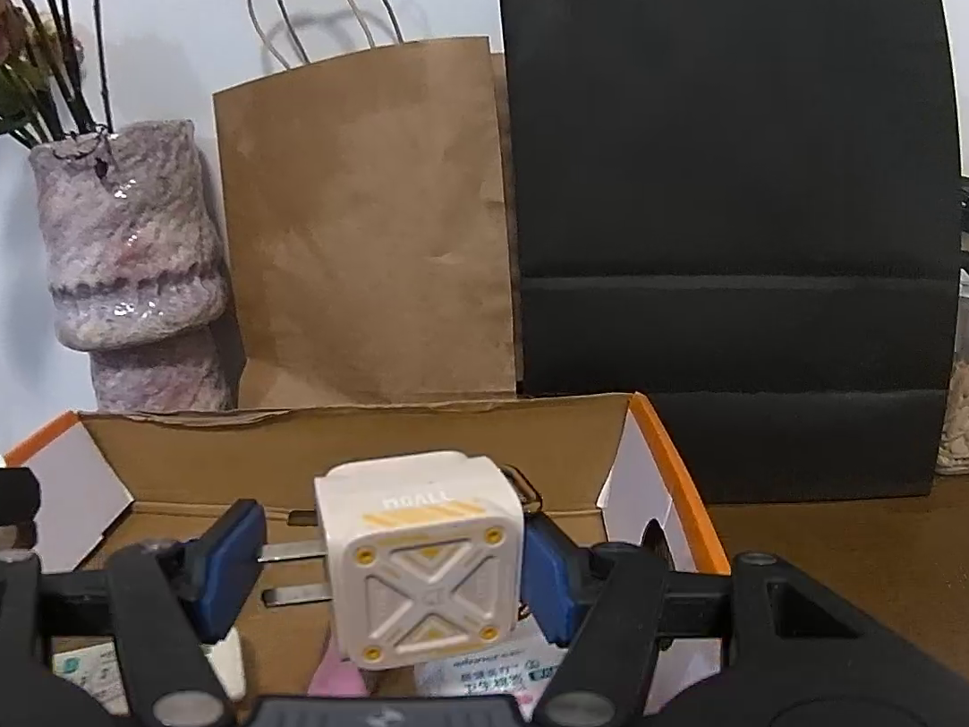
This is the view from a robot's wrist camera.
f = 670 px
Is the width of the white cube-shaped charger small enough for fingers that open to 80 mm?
Yes
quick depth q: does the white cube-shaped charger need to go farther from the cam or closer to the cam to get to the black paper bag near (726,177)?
Farther
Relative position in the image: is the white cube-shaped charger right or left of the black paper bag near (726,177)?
Left
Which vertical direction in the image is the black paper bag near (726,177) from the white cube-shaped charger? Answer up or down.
Up
